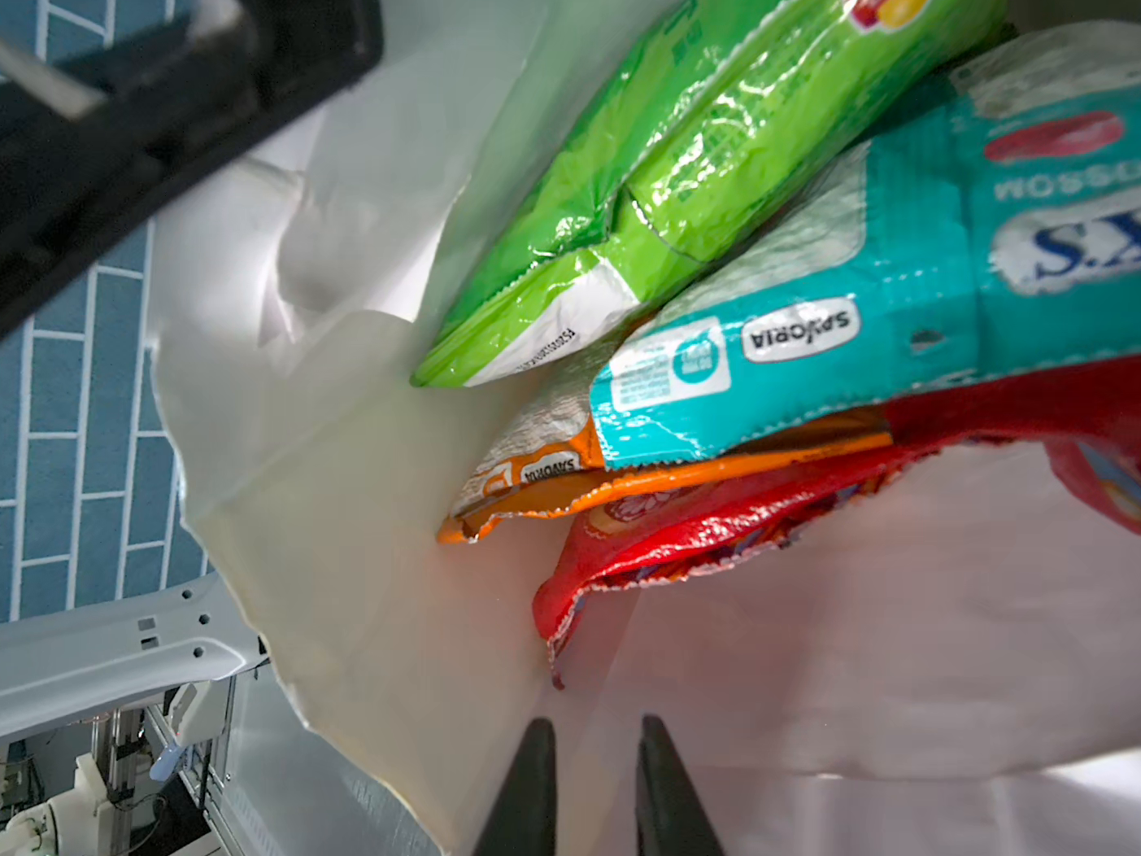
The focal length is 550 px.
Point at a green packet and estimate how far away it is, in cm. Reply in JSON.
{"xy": [830, 7], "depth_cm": 9.1}
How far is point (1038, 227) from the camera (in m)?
0.08
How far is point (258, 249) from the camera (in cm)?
9.5
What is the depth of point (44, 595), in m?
0.56
